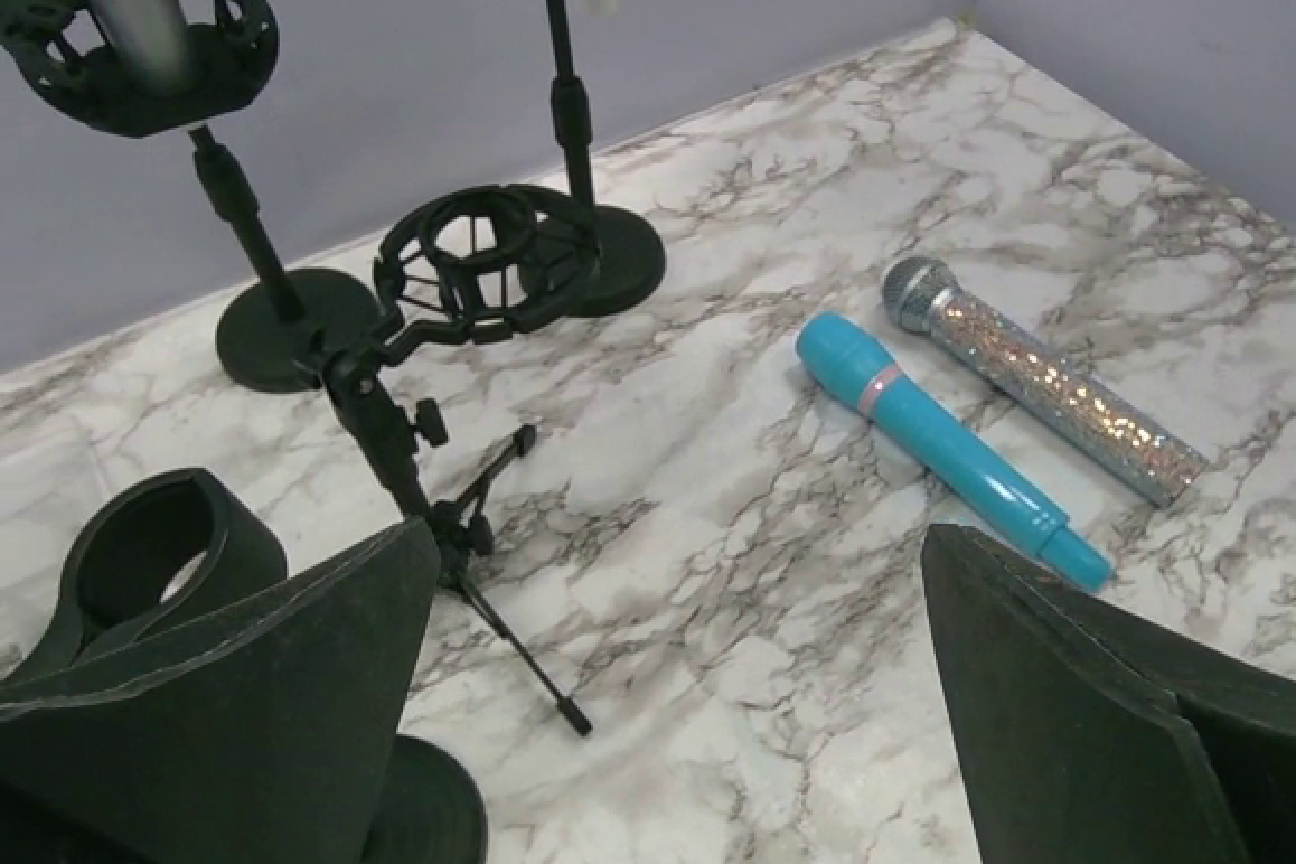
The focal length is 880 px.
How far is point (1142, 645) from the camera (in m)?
0.090
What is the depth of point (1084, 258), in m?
0.669
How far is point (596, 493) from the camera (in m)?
0.536
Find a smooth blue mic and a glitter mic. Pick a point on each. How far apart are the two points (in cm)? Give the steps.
Smooth blue mic: pixel (952, 451), depth ≈ 52.3 cm
Glitter mic: pixel (1041, 383), depth ≈ 55.7 cm
Gap in the image plane ≈ 7.9 cm
Depth gap = 55.7 - 52.3 = 3.4 cm
Straight-line distance = √(gap in the image plane² + depth gap²) = √(7.9² + 3.4²) = 8.6 cm
